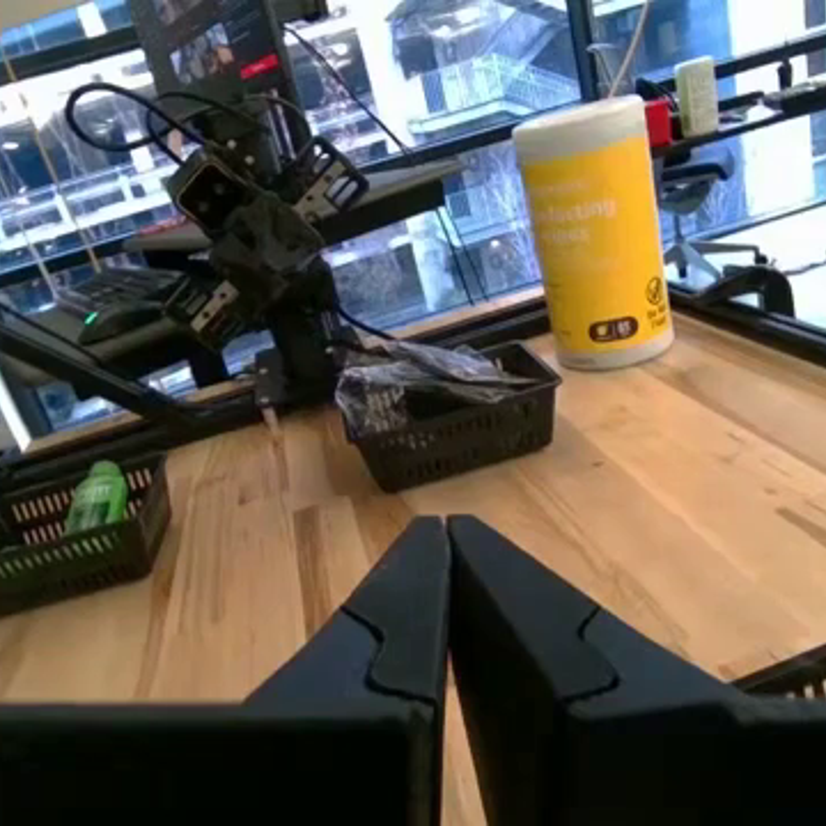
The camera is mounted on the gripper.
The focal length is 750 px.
Operator: With an aperture of 5 cm, is the gripper wide enough for the tall yellow canister? (Y/N)
Robot: N
Operator: Seen from the wrist camera, is moving the tall yellow canister toward the basket near 14,565 a move to the right or to the left?
Robot: left
Operator: Considering only the image's vertical axis, to reach the tall yellow canister, which way does the basket near 14,565 need to move?
Robot: up
